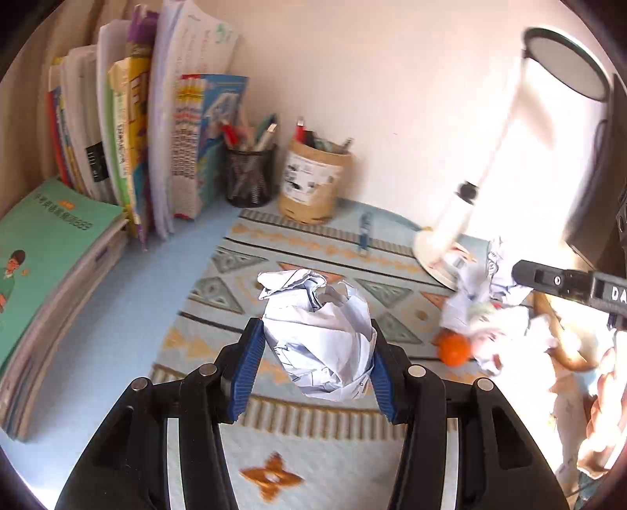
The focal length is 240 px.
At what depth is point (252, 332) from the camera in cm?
9.4

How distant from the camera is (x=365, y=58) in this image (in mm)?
288

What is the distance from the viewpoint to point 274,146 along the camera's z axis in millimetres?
353

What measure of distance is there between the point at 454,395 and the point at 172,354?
0.212 meters

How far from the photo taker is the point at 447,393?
0.208 feet

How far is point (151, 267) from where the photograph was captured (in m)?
0.244

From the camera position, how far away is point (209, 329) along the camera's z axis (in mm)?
210

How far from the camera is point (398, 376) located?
74 mm

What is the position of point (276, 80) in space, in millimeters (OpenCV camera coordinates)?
(-59, -313, 326)

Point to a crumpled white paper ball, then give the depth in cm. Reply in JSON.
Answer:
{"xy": [321, 353], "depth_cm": 8.5}

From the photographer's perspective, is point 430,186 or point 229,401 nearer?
point 229,401

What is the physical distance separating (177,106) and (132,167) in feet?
0.303

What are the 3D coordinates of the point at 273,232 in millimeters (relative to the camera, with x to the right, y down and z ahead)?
(-54, -42, 348)

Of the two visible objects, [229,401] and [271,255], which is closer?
[229,401]

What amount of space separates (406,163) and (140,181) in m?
0.431

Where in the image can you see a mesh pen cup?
(249, 177)

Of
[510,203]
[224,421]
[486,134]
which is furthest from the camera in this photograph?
[510,203]

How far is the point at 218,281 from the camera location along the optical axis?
25.6 centimetres

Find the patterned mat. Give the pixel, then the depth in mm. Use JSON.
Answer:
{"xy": [314, 463], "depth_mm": 137}

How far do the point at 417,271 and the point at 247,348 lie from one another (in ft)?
1.082
